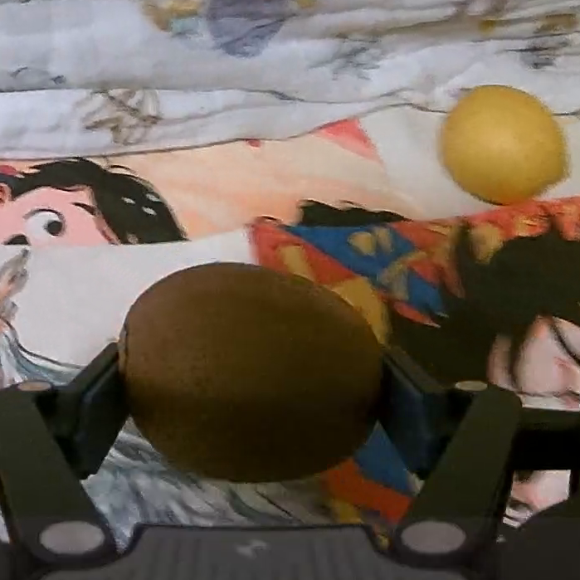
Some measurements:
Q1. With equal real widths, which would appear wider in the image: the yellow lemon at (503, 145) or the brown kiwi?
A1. the brown kiwi

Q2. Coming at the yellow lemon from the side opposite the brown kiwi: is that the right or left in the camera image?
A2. right

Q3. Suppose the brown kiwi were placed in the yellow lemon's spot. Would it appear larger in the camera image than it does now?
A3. no

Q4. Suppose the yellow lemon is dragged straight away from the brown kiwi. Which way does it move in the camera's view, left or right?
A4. right

